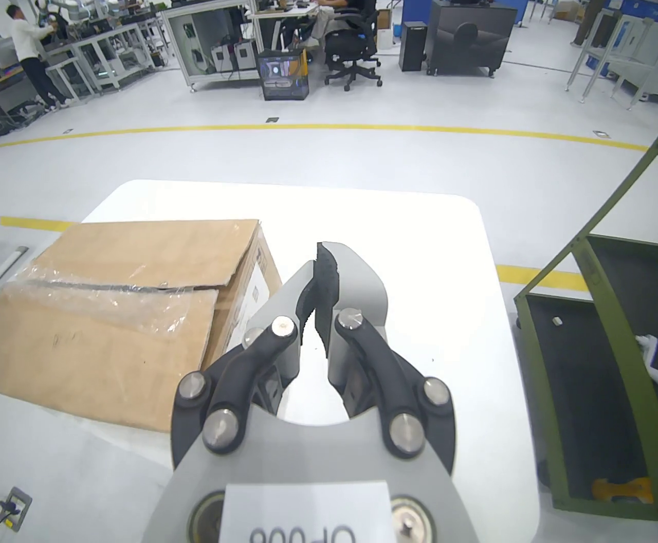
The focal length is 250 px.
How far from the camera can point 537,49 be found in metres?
3.20

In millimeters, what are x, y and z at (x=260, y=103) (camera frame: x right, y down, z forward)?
(-606, -1770, 2646)

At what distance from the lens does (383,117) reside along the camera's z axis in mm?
2205

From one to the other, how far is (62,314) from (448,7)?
3919mm

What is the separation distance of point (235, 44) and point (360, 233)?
11.335 feet

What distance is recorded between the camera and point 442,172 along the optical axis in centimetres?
165.7

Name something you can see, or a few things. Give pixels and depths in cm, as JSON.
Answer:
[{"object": "box", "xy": [124, 309], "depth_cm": 26.3}]

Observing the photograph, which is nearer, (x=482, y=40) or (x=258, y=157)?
(x=258, y=157)

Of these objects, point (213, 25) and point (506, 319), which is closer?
point (506, 319)

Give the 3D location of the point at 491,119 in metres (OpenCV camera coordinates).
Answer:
(1.583, -1.302, 2.055)

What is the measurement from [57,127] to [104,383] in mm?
4616

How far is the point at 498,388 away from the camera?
0.32 meters

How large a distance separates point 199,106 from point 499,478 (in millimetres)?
3597

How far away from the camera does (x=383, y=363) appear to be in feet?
0.24

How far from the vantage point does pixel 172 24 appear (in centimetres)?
263.5

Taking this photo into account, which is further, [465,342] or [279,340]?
[465,342]

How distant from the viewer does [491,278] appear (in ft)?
1.42

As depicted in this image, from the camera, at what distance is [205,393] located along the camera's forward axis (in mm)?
70
